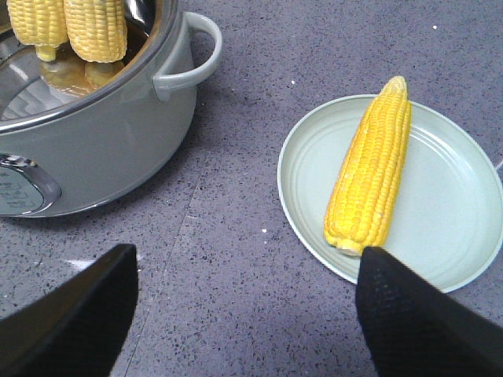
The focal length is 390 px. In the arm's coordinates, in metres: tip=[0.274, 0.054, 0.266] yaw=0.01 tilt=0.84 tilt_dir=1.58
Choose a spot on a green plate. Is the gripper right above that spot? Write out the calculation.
Green plate: at (446, 232)
Where the gripper would land: (245, 336)
Offset right in the image: about 0.173 m
Offset up in the image: about 0.086 m
Image right, in the arm's axes = (cos(yaw), sin(yaw)) = (cos(0.01), sin(0.01)) = (1.000, 0.010)
Image up, in the arm's axes = (-sin(yaw), cos(yaw)) = (-0.010, 1.000)
Move = offset right * image right + offset up * image up = 0.173 * (1.000, 0.010) + 0.086 * (-0.010, 1.000) = (0.172, 0.088) m
Target = tip + move = (0.274, 0.054) + (0.172, 0.088) = (0.446, 0.142) m
Distance to move = sqrt(0.172^2 + 0.088^2) = 0.193 m
Lined up (within 0.02 m)? 0.193 >= 0.02, so no
